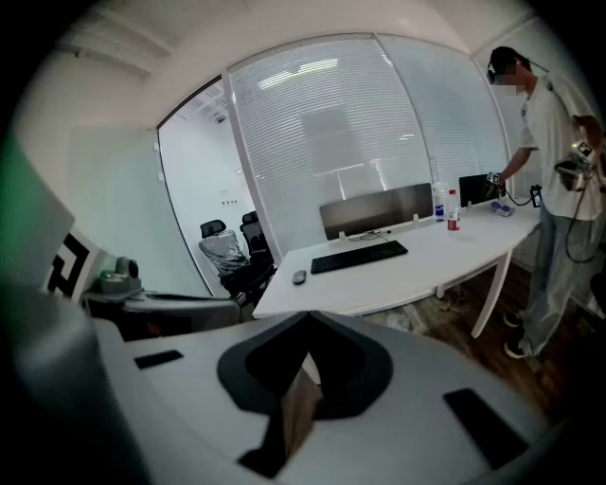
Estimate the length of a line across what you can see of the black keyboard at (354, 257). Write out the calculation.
True size ≈ 44.2 cm
Edge pixels: (311, 267), (404, 246)
Apparent size = √((404 - 311)² + (267 - 246)²) = 95 px
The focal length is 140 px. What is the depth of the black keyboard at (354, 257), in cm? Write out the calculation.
Depth = focal length · true size / apparent size = 140 · 44.2 / 95 = 65.1 cm
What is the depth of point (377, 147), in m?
0.784
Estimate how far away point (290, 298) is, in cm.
50.9
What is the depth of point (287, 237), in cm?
103.5
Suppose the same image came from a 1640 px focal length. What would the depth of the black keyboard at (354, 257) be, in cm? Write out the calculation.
Depth = focal length · true size / apparent size = 1640 · 44.2 / 95 = 763.0 cm
